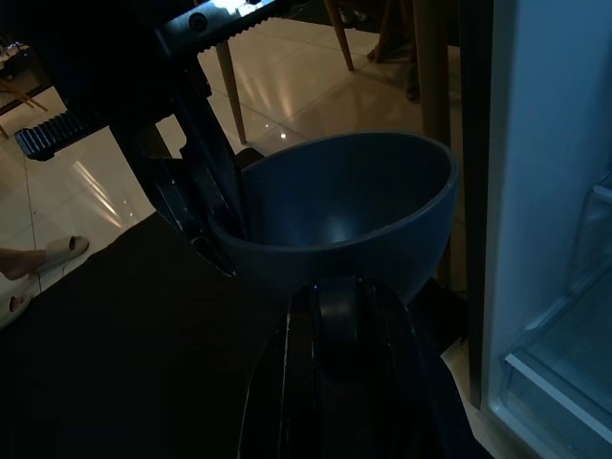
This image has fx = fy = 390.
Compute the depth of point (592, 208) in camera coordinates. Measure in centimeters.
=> 36.1
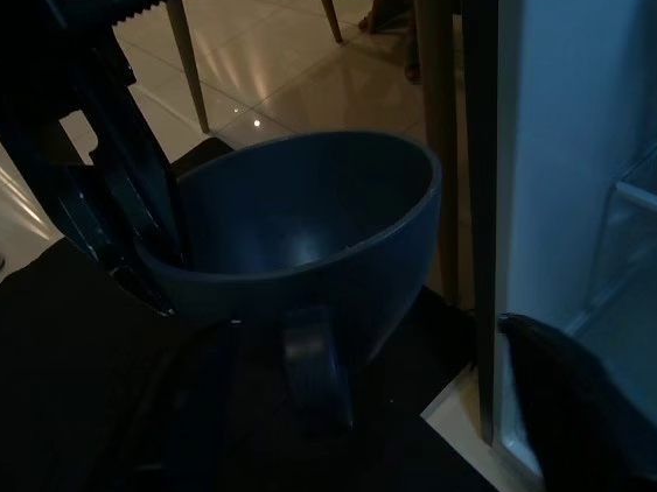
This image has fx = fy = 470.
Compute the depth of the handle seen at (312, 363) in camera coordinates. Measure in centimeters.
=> 9.4
